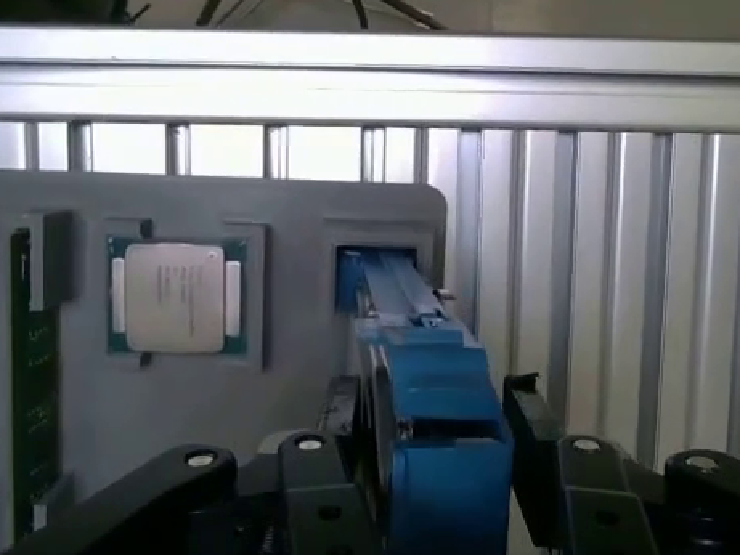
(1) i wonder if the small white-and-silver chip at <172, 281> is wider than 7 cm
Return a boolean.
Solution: false
